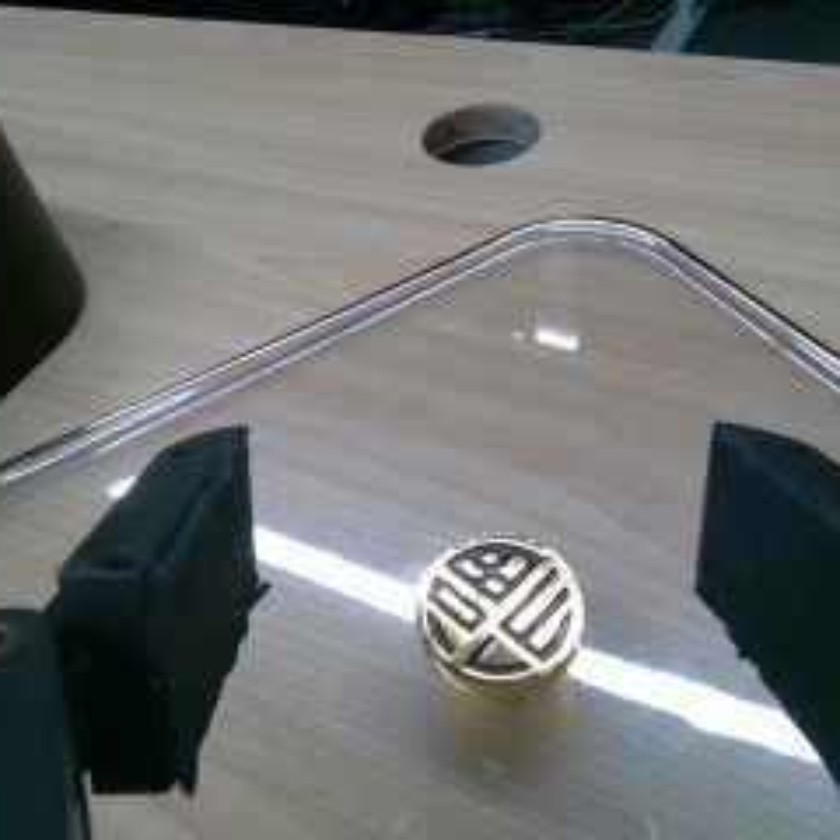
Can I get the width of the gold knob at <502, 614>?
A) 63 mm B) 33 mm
B
